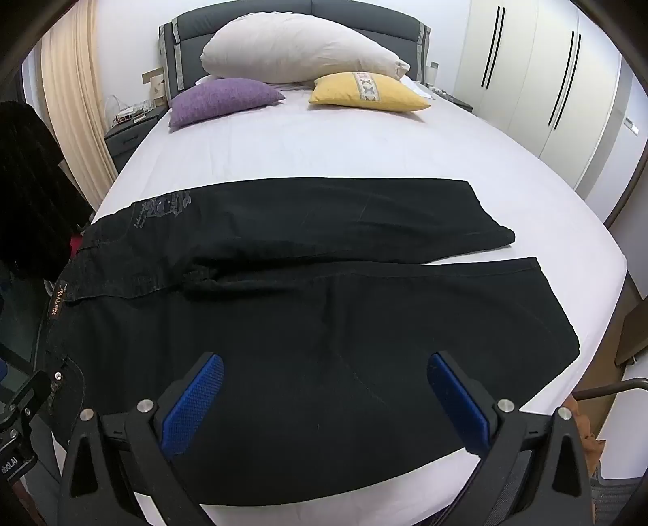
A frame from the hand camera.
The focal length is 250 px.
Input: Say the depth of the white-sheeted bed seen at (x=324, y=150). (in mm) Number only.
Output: 491
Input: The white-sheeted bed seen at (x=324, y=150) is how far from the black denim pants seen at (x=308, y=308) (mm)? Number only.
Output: 385
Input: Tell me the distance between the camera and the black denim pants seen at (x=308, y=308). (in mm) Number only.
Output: 264
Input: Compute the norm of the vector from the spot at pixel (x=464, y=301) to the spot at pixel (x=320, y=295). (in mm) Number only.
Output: 181
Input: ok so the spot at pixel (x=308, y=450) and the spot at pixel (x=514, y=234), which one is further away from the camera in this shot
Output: spot at pixel (x=514, y=234)
